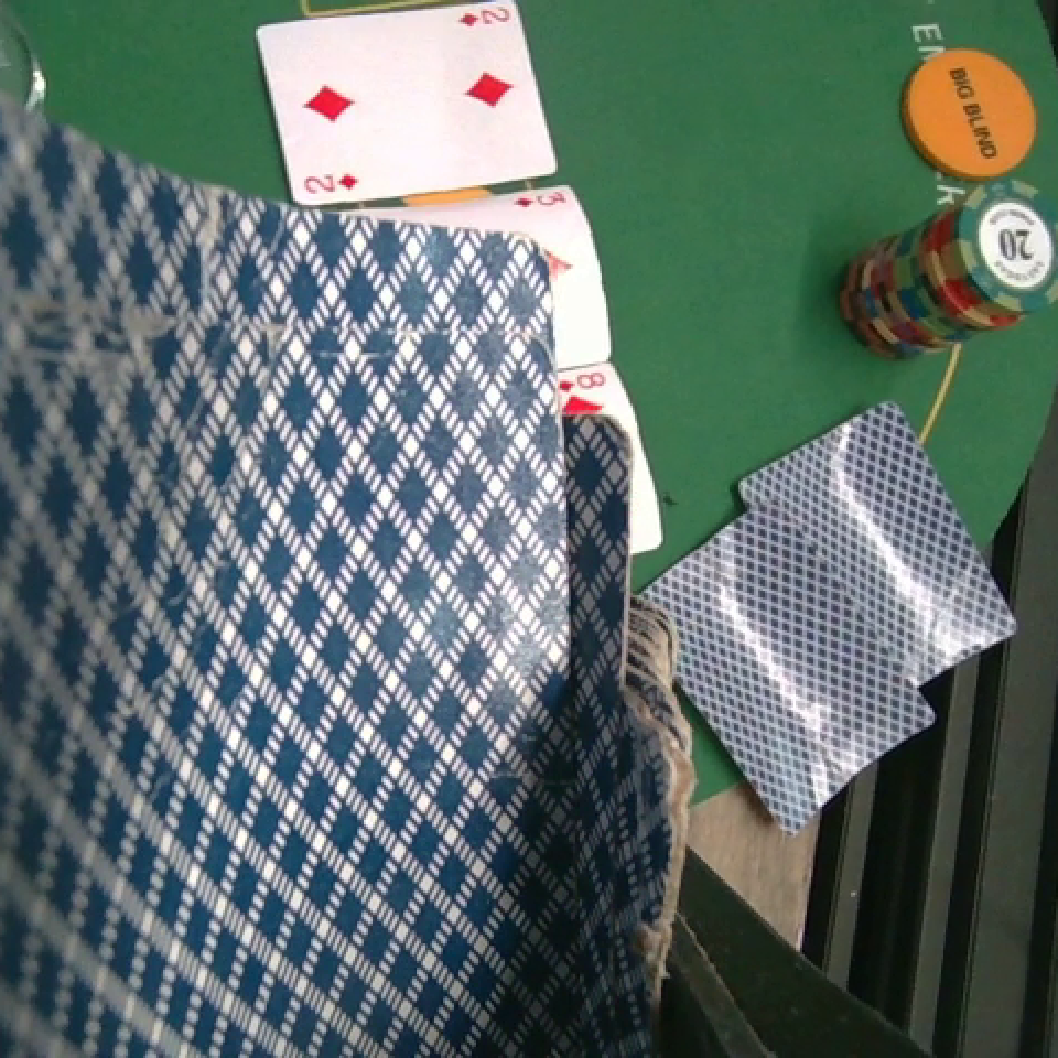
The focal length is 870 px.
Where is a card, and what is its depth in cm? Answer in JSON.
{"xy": [397, 104], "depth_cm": 27.1}
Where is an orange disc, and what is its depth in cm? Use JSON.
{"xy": [970, 120], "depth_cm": 30.3}
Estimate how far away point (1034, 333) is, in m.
0.30
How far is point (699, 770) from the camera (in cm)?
25.9
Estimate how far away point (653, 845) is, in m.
0.06
